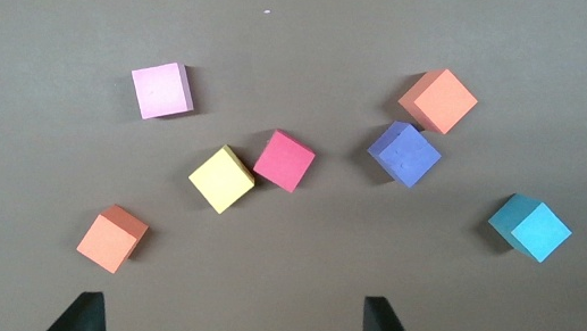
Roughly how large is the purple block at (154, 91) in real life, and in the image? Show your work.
Real size: about 6.8 cm
Edge pixels: (136, 95), (188, 85)
Size in pixels = sqrt((188 - 136)^2 + (95 - 85)^2) = 53 px
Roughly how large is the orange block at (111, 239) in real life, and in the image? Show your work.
Real size: about 7.9 cm
Edge pixels: (96, 262), (129, 213)
Size in pixels = sqrt((129 - 96)^2 + (262 - 213)^2) = 59 px
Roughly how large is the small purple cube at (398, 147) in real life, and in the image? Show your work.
Real size: about 7.5 cm
Edge pixels: (384, 133), (424, 173)
Size in pixels = sqrt((424 - 384)^2 + (173 - 133)^2) = 57 px
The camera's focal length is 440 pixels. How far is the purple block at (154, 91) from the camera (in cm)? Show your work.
Distance = focal length * real size / size in pixels = 440 * 6.8 / 53 = 56.5 cm
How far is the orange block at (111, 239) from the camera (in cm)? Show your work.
Distance = focal length * real size / size in pixels = 440 * 7.9 / 59 = 58.9 cm
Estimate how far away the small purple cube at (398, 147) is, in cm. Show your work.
Distance = focal length * real size / size in pixels = 440 * 7.5 / 57 = 57.9 cm
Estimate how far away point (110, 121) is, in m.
0.624
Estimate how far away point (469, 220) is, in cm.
64.7
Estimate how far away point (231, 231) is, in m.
0.645
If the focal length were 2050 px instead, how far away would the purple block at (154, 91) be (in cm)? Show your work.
Distance = focal length * real size / size in pixels = 2050 * 6.8 / 53 = 263.0 cm
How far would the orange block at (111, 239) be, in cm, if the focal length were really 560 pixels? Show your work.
Distance = focal length * real size / size in pixels = 560 * 7.9 / 59 = 75.0 cm
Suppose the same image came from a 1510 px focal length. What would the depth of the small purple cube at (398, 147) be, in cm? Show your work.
Distance = focal length * real size / size in pixels = 1510 * 7.5 / 57 = 198.7 cm
